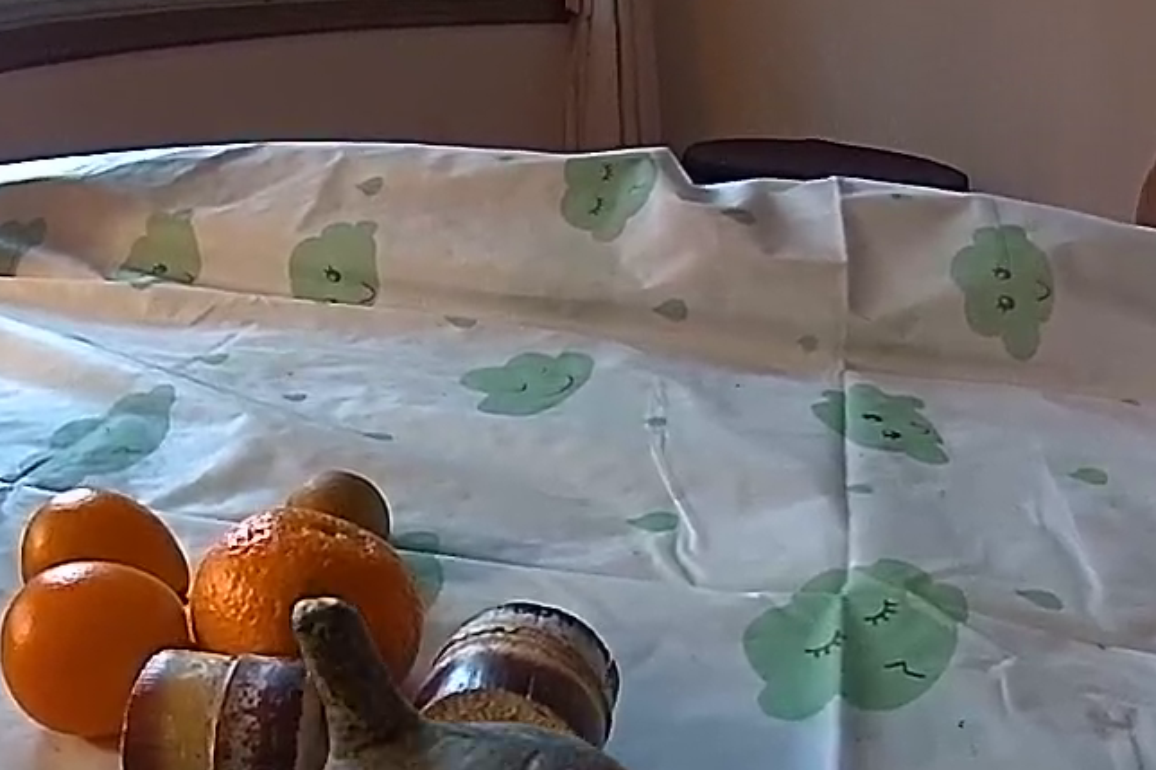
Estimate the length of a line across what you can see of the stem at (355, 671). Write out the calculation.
True span ≈ 1.5 cm
Edges: (334, 598), (376, 743)
Span in the image = √((376 − 334)² + (743 − 598)²) = 151 px
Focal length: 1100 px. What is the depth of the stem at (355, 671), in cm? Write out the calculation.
Distance = focal length × true span ÷ span in the image = 1100 × 1.5 ÷ 151 = 10.9 cm
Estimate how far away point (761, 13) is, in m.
2.33
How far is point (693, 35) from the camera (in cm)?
244.4
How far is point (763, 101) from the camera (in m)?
2.41
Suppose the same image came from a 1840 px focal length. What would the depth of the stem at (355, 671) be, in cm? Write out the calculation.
Distance = focal length × true span ÷ span in the image = 1840 × 1.5 ÷ 151 = 18.3 cm
